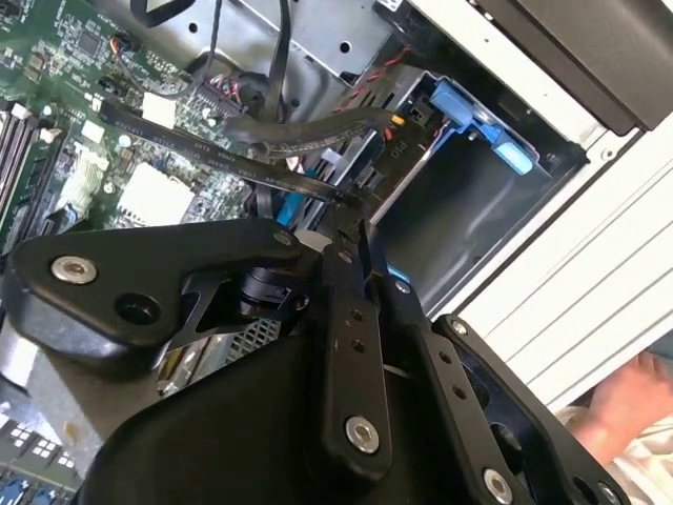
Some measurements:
Prompt: How far into the scene is the point at x=517, y=405, counting from the camera?
[A] 3.7 inches [B] 8.5 inches [C] 5.6 inches [D] 2.4 inches
Response: [A] 3.7 inches

Prompt: Is the point at x=244, y=79 at a shallower depth than the point at x=79, y=354?
[A] No [B] Yes
Response: [A] No

Prompt: The point at x=424, y=124 is how far from the camera?
[A] 10.4 inches [B] 6.3 inches [C] 2.3 inches [D] 3.8 inches
Response: [B] 6.3 inches

